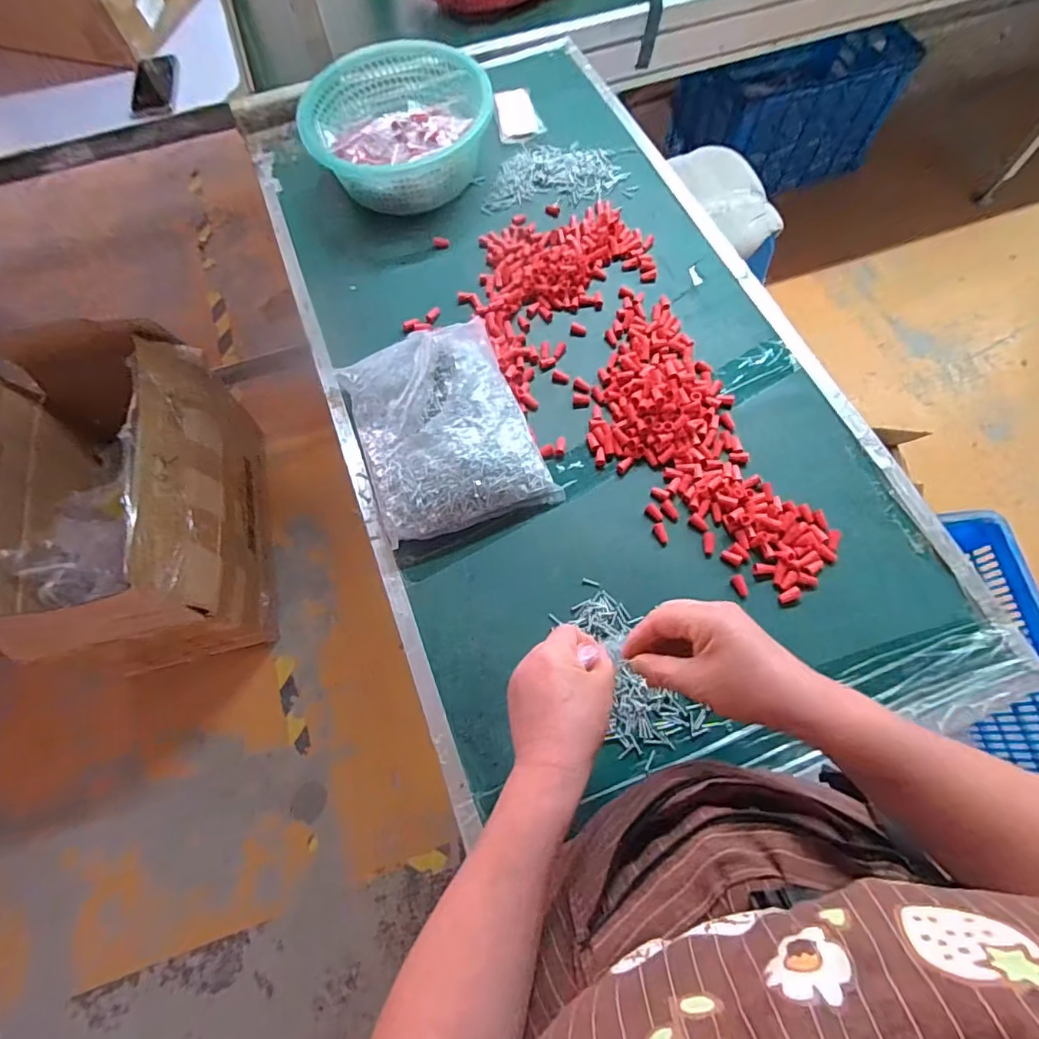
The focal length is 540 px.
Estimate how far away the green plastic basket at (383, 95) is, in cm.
81.9
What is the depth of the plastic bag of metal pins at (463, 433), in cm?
64.5
